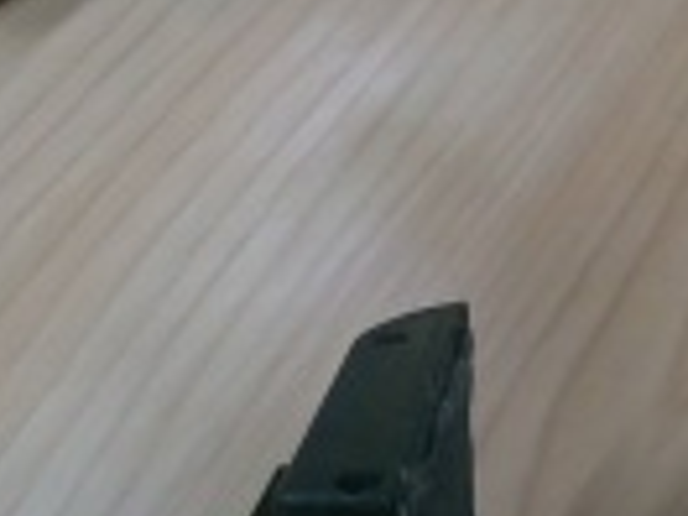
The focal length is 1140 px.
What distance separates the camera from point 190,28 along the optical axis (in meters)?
0.170

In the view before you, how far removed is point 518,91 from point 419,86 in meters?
0.014

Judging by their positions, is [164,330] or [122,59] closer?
[164,330]

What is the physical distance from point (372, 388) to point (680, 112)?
8.4cm

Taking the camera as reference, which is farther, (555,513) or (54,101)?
(54,101)

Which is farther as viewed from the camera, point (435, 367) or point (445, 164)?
point (445, 164)

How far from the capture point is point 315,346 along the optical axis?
0.139 m

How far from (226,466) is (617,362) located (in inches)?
1.85

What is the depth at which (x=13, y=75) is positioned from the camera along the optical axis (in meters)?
0.169

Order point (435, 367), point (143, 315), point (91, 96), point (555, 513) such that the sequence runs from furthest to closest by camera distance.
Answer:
point (91, 96) → point (143, 315) → point (555, 513) → point (435, 367)

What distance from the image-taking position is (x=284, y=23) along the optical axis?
0.168m

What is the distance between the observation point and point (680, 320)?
134 millimetres

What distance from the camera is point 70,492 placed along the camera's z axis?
133 mm

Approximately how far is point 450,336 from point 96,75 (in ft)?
0.293

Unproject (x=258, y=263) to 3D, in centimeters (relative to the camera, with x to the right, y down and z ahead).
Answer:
(-1.0, 0.1, 14.7)

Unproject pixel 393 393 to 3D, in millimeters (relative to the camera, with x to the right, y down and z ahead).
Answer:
(4, 10, 85)

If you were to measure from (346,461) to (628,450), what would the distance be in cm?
5.9

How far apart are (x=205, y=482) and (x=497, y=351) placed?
37mm

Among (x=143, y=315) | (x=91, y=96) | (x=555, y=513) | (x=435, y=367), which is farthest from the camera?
(x=91, y=96)

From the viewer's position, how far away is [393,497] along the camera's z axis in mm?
71

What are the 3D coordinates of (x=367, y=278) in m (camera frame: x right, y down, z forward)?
(0.003, 0.003, 0.143)

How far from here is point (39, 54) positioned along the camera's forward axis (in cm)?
17.0

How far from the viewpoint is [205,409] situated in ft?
0.447
